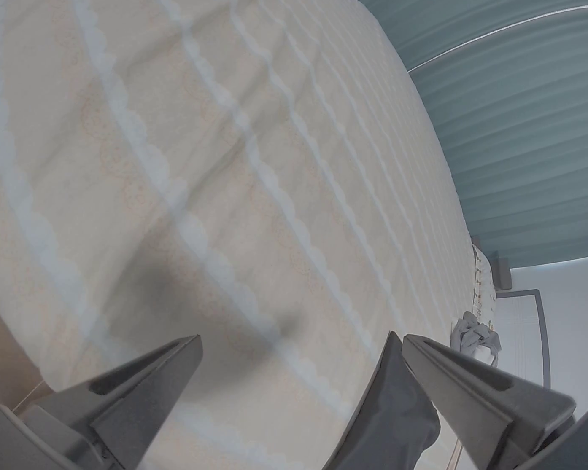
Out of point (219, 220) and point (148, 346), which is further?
point (219, 220)

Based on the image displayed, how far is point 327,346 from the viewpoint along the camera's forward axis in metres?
0.19

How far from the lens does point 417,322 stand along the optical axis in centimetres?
33.8

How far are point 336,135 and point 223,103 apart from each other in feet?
0.49

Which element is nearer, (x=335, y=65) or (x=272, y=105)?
(x=272, y=105)

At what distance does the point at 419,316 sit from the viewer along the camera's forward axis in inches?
13.60

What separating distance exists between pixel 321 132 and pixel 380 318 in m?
0.24

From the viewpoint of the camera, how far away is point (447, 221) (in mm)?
664

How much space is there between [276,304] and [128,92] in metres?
0.18

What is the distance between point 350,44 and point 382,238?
441 mm

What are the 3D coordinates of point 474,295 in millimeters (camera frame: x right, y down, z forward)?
(966, 327, 937)

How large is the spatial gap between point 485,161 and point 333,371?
5.502 feet

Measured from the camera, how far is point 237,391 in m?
0.13

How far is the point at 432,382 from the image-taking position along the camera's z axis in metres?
0.06

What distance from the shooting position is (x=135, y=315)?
9.8cm

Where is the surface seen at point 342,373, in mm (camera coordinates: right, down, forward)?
(48, 140, 196)

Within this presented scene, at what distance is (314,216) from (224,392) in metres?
0.16

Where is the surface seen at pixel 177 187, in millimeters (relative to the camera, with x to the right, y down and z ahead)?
(-72, -29, 125)

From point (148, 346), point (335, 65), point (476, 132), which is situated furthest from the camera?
point (476, 132)

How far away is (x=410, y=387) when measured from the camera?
0.26 m

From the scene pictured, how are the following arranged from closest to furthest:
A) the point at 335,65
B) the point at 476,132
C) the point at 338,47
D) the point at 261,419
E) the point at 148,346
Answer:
the point at 148,346, the point at 261,419, the point at 335,65, the point at 338,47, the point at 476,132

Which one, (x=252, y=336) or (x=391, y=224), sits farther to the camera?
(x=391, y=224)

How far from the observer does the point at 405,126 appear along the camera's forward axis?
0.51 m
